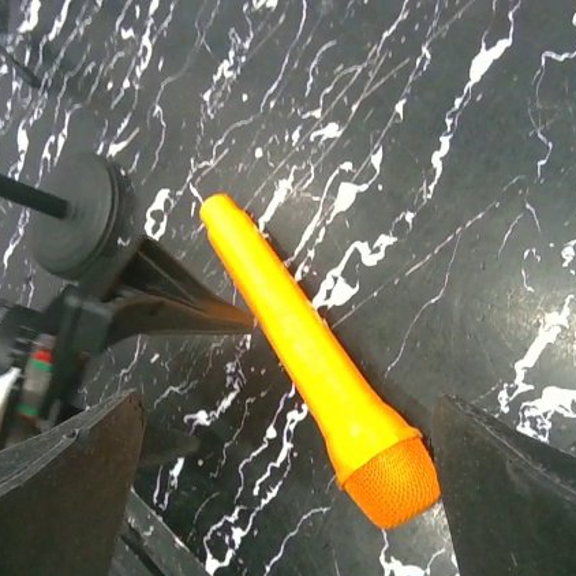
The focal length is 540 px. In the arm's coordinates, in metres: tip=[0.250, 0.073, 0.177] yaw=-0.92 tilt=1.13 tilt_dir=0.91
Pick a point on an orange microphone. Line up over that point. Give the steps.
Orange microphone: at (317, 362)
Spot straight below the gripper: (434, 422)
Offset right in the image ≈ -0.054 m
Offset up in the image ≈ 0.033 m
Image right, in the arm's axes = (cos(yaw), sin(yaw)) = (cos(-0.92), sin(-0.92)) = (0.606, -0.796)
Image up, in the arm's axes = (-sin(yaw), cos(yaw)) = (0.796, 0.606)
Move = offset right × image right + offset up × image up = -0.054 × (0.606, -0.796) + 0.033 × (0.796, 0.606) = (-0.006, 0.063) m
Target = tip + move = (0.250, 0.073) + (-0.006, 0.063) = (0.244, 0.136) m
Length of the move = √((-0.006)² + 0.063²) = 0.063 m
Lined up before the move (within 0.02 m)? 0.063 ≥ 0.02, so no
